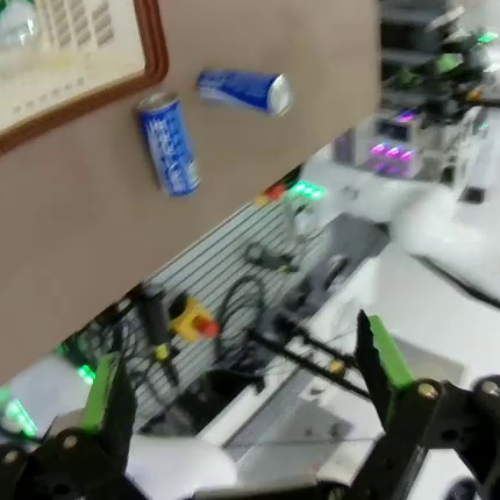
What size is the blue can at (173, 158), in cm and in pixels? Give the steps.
Actual span: about 14.0 cm
Endpoints: (155, 95), (185, 195)
Span in pixels = sqrt((185 - 155)^2 + (195 - 95)^2) = 104 px
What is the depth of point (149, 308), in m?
0.809
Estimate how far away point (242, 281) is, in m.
1.070
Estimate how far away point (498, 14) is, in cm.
299.7
